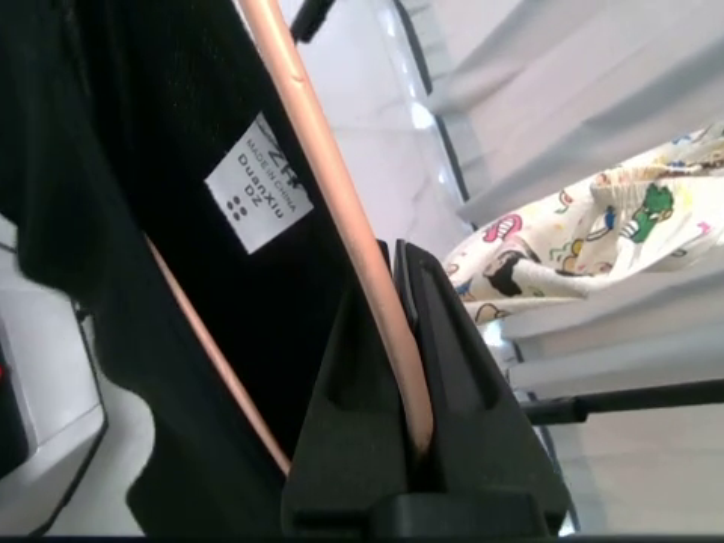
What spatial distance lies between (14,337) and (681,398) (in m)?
0.85

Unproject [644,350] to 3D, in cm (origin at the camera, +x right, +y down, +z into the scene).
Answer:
(69.8, 19.5, 120.8)

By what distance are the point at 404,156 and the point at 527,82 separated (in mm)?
421

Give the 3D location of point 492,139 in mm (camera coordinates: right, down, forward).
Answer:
(419, -424, 1571)

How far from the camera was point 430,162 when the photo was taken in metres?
1.63

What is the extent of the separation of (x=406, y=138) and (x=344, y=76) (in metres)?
0.28

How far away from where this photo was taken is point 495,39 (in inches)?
57.59

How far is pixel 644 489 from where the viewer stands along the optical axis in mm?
1288

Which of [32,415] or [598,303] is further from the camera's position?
[598,303]

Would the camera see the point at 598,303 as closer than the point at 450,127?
Yes

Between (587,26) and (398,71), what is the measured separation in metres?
0.63

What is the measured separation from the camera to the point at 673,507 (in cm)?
123.4

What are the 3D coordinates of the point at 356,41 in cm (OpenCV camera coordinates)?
(-1.8, -77.2, 162.7)

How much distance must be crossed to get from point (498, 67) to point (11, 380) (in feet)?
4.79

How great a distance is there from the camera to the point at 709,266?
1.10 meters

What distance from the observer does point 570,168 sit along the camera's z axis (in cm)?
134.9

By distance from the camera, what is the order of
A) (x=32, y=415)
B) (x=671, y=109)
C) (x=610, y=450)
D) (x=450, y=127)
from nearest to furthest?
(x=32, y=415) → (x=671, y=109) → (x=610, y=450) → (x=450, y=127)

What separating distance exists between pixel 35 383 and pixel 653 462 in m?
1.39

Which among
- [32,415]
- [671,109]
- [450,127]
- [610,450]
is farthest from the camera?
[450,127]

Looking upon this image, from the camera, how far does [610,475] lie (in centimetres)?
135.9

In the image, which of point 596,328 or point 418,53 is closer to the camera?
point 596,328

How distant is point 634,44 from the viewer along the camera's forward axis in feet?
3.85

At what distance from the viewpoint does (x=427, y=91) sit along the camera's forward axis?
1.70m
